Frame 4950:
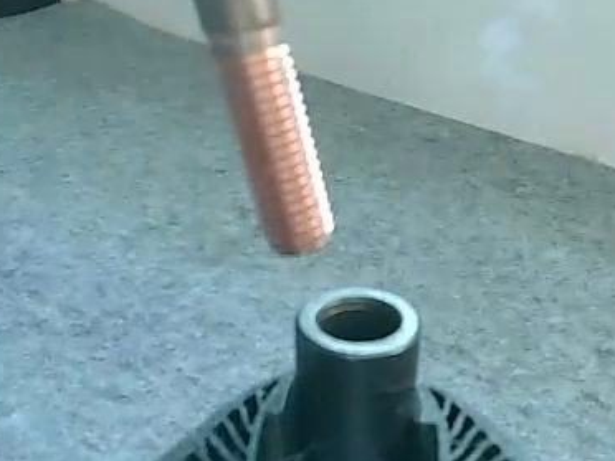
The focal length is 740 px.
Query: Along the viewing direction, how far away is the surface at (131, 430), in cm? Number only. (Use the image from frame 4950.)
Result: 28.2
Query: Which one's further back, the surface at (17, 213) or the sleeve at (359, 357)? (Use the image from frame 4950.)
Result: surface at (17, 213)
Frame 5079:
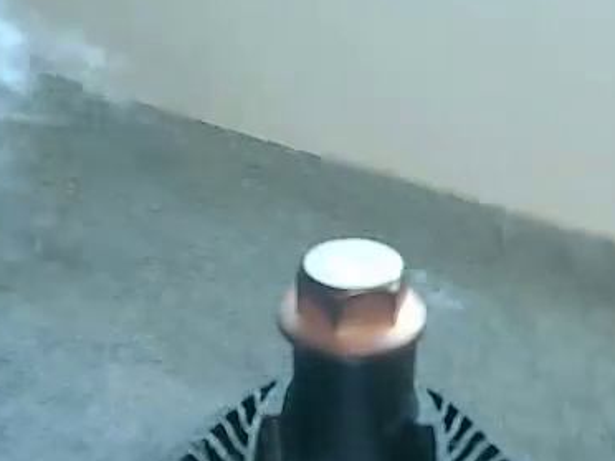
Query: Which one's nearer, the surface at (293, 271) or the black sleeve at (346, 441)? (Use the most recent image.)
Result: black sleeve at (346, 441)
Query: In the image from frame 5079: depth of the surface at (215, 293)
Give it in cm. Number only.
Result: 36.9
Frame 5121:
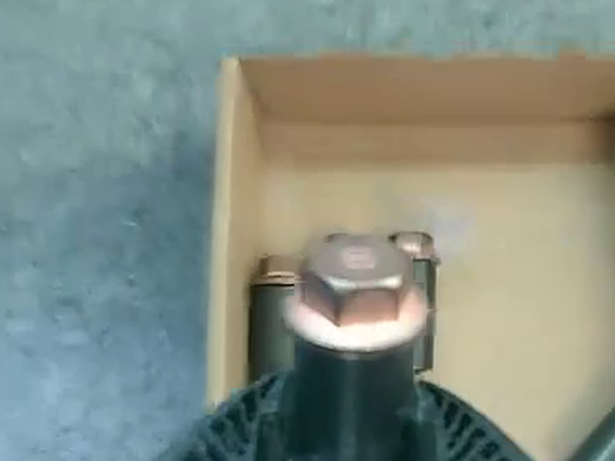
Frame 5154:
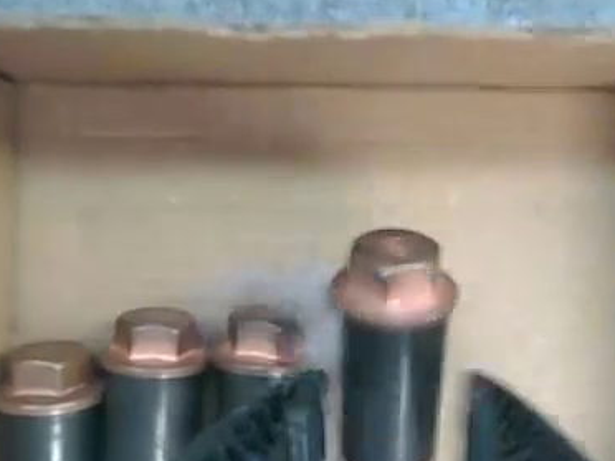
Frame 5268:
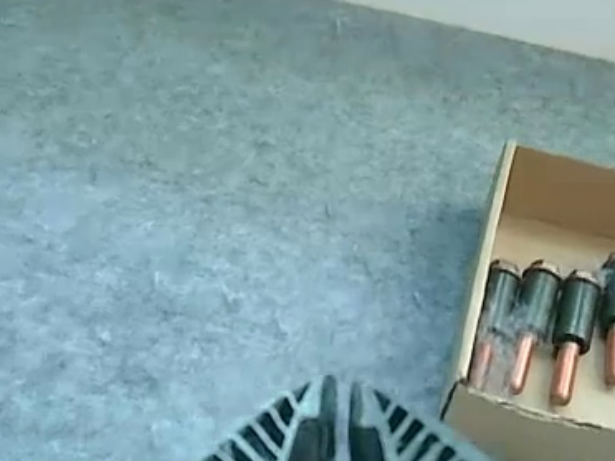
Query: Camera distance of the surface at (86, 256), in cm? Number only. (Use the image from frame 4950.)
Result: 37.8
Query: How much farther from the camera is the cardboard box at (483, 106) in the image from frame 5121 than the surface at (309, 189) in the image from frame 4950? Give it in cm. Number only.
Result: 14.0
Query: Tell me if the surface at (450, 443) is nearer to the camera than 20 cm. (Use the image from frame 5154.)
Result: yes
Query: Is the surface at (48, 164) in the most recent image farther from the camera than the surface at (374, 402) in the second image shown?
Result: yes
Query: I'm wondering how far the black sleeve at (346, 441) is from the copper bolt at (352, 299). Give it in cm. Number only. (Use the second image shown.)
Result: 2.4
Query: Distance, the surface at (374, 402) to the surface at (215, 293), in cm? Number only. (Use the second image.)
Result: 27.2
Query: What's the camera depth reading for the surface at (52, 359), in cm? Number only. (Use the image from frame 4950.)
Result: 31.6
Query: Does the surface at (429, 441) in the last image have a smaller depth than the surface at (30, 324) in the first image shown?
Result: yes
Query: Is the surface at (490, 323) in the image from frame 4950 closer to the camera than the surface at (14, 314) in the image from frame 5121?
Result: no
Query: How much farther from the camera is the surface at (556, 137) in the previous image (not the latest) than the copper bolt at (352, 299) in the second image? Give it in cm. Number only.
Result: 5.5
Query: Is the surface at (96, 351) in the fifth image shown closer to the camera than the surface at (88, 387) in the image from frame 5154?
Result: no
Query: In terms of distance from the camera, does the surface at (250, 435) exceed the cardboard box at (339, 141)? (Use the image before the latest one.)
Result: no
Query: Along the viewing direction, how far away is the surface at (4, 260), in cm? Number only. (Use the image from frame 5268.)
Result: 37.2
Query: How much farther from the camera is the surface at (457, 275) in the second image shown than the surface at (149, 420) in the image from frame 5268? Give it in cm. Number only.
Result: 7.9
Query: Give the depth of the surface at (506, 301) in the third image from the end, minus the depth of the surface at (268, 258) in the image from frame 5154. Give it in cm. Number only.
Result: 9.1
